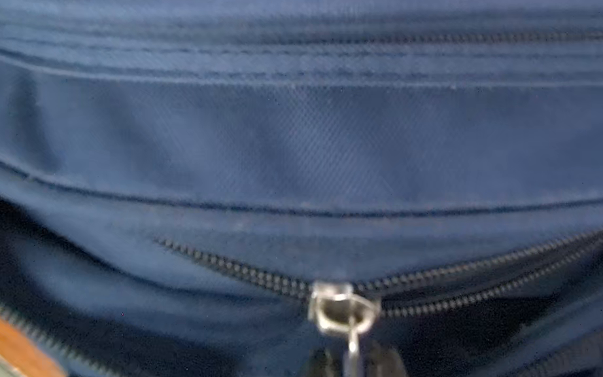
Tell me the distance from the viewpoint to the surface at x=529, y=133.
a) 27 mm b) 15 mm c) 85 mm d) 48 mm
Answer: c
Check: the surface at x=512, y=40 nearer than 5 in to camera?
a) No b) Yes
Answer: b
